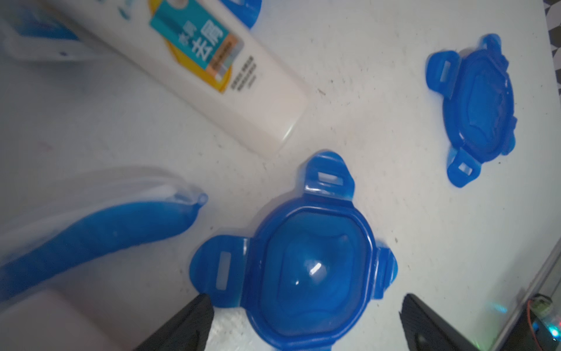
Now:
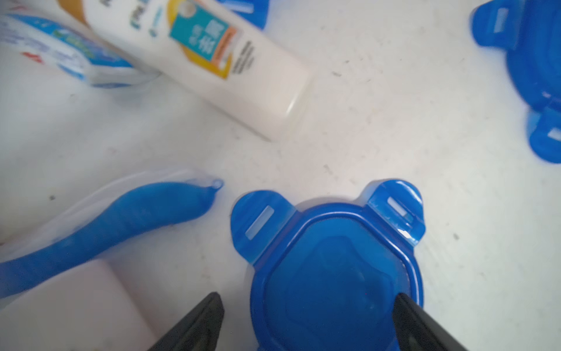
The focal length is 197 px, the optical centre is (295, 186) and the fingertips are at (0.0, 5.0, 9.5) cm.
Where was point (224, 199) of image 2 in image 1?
[206, 212]
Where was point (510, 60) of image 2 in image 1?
[445, 106]
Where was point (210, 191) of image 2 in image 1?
[195, 208]
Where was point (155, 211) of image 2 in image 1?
[129, 232]
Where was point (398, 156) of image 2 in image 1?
[365, 175]
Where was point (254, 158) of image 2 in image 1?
[238, 169]
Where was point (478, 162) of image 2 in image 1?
[416, 183]
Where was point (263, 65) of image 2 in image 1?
[265, 86]
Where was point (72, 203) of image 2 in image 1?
[9, 217]
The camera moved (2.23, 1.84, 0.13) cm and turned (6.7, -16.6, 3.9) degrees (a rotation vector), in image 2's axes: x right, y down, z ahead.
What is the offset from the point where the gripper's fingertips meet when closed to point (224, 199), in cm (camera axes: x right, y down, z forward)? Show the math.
In image 1: (206, 212)
Lens distortion: small
Without the rotation = (206, 212) rotated by (-6.7, 16.6, -3.9) degrees = (270, 237)
Disparity in x = 270 - 224 = 46 px
Pixels from centre = 270 - 295 = -25 px
Depth = (focal length × move right - pixels from centre × move ahead) / disparity = (197 × 2.23 - (-25) × 0.13) / 46 = (439.31 - (-3.25)) / 46 = 442.56 / 46 = 9.6 cm
Right of the camera = (x - centre x) × depth / focal length = (224 - 295) × 9.6 / 197 = -3.5 cm
Down from the camera = (y - centre y) × depth / focal length = (199 - 186) × 9.6 / 197 = 0.6 cm
Offset = (right, down, depth) - fingertips = (-3.5, 0.6, 9.6) - (0.0, 5.0, 9.5) = (-3.5, -4.4, 0.1) cm
Would closing now pinch that exact spot? no
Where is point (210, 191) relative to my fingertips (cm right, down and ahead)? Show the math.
In image 1: (195, 208)
Lens distortion: small
Without the rotation = (195, 208) rotated by (-6.7, 16.6, -3.9) degrees = (260, 233)
Disparity in x = 260 - 210 = 50 px
Pixels from centre = 260 - 295 = -35 px
Depth = (focal length × move right - pixels from centre × move ahead) / disparity = (197 × 2.23 - (-35) × 0.13) / 50 = (439.31 - (-4.55)) / 50 = 443.86 / 50 = 8.9 cm
Right of the camera = (x - centre x) × depth / focal length = (210 - 295) × 8.9 / 197 = -3.8 cm
Down from the camera = (y - centre y) × depth / focal length = (191 - 186) × 8.9 / 197 = 0.2 cm
Offset = (right, down, depth) - fingertips = (-3.8, 0.2, 8.9) - (0.0, 5.0, 9.5) = (-3.8, -4.8, -0.6) cm
Would closing now pinch that exact spot? no
